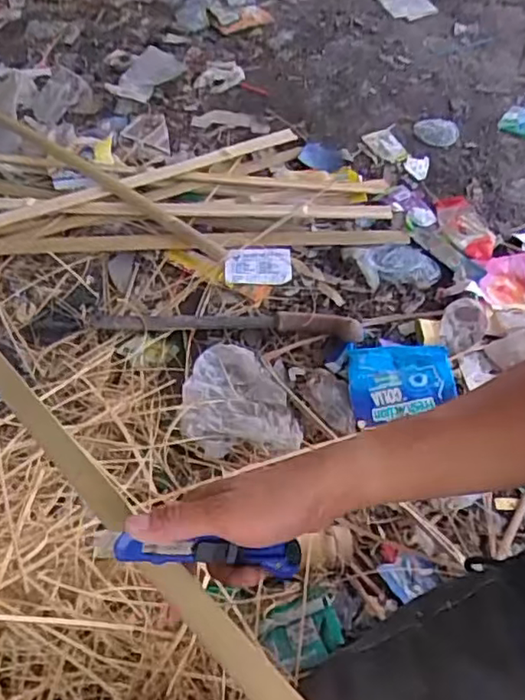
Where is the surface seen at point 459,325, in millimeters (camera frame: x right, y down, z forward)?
(291, -36, 906)

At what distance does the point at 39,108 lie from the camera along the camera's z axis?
1239 mm

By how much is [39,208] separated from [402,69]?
32.39 inches

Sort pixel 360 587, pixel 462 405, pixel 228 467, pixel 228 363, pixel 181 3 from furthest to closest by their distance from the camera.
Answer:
pixel 181 3
pixel 228 363
pixel 228 467
pixel 360 587
pixel 462 405

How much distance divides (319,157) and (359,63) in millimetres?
312

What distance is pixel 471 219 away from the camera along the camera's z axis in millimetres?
1056

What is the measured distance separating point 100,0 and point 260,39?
417 millimetres

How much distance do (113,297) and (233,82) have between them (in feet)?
1.975

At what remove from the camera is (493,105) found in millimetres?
1260

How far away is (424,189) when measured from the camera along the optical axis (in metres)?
1.108

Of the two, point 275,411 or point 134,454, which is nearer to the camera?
point 134,454

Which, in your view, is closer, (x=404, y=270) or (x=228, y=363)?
(x=228, y=363)

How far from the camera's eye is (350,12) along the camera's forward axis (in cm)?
143.4

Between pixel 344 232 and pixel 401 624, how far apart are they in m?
0.721

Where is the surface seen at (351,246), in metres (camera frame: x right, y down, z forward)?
(0.147, -0.171, 1.010)

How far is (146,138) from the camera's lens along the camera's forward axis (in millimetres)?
1196

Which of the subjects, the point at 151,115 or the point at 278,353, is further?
the point at 151,115

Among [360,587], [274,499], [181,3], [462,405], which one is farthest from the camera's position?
[181,3]

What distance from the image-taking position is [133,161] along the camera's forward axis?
3.807ft

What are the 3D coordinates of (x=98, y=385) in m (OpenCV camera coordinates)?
(-0.219, 0.048, 0.815)

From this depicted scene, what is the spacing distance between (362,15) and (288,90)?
0.341 meters

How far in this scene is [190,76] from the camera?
129.1cm

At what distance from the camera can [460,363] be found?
877mm
